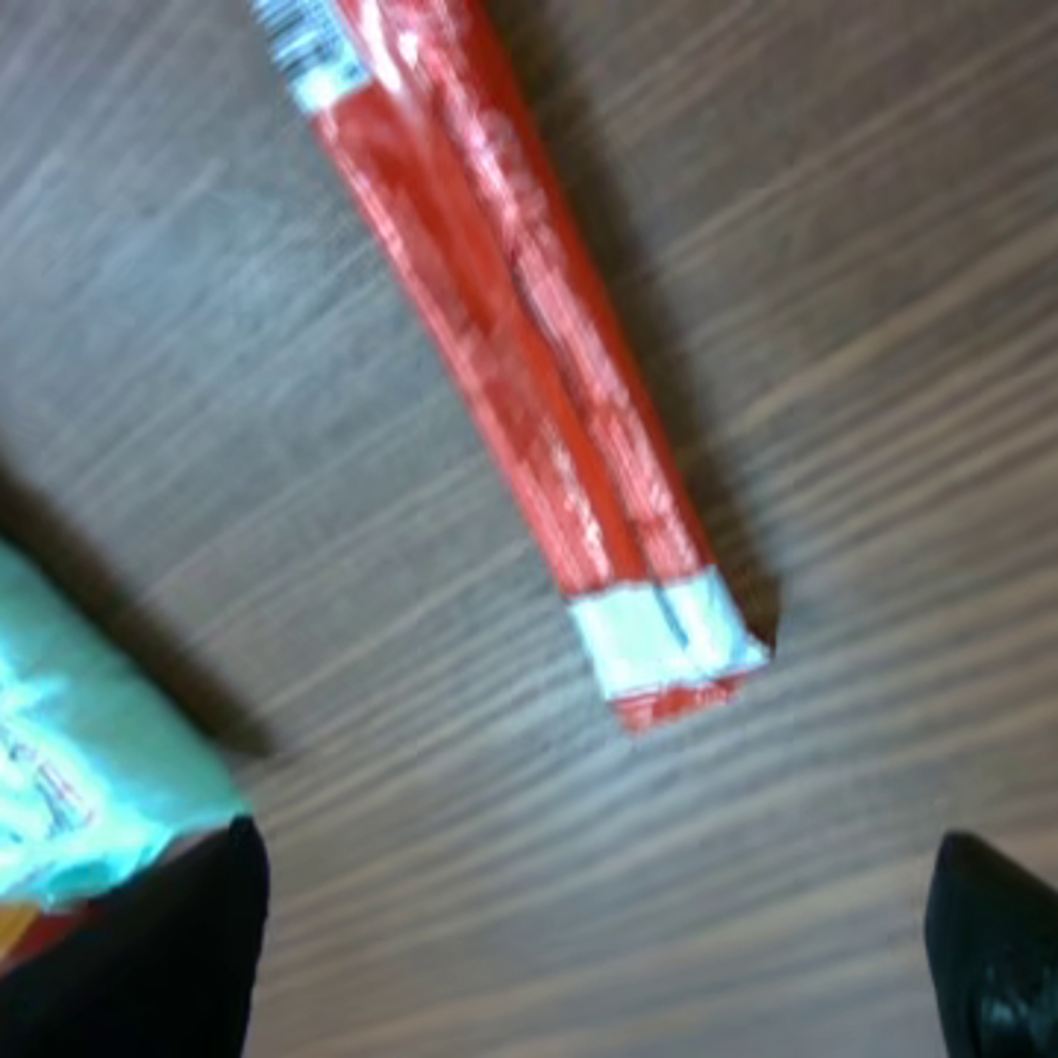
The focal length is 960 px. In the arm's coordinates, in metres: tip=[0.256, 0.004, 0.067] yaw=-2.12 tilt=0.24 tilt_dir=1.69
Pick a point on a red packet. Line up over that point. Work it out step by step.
Red packet: pixel (392, 63)
Where the gripper would land: (678, 528)
Error right in the image ~ -0.040 m
Error up in the image ~ 0.065 m
Image right, in the arm's axes = (cos(yaw), sin(yaw)) = (cos(-2.12), sin(-2.12)) = (-0.522, -0.853)
Image up, in the arm's axes = (-sin(yaw), cos(yaw)) = (0.853, -0.522)
Move = error right * image right + error up * image up = -0.040 * (-0.522, -0.853) + 0.065 * (0.853, -0.522) = (0.076, 0.000) m
New position = tip + move = (0.256, 0.004) + (0.076, 0.000) = (0.332, 0.004) m
Length of the move = sqrt(0.076**2 + 0.000**2) = 0.076 m
Already lined up (within 0.02 m)? 0.076 >= 0.02, so no
